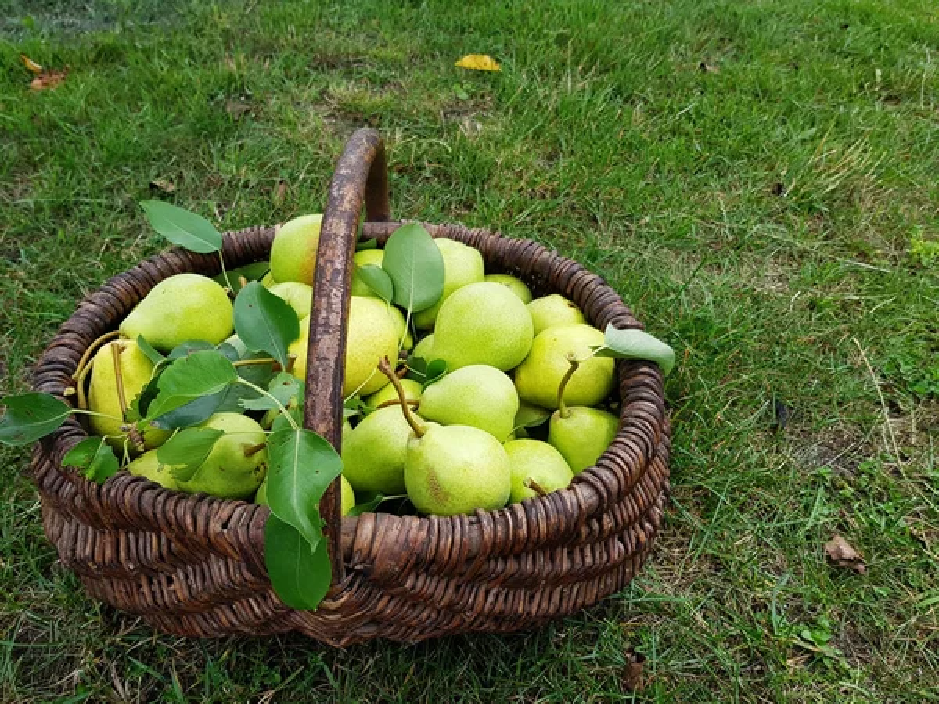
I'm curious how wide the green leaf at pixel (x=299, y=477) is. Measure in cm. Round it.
4 cm.
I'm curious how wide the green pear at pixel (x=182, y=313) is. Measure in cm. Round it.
6 cm.
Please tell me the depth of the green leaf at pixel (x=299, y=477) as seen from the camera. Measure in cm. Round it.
68 cm.
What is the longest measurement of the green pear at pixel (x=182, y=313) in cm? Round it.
9 cm.
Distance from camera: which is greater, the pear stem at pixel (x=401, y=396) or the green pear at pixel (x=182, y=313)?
The green pear.
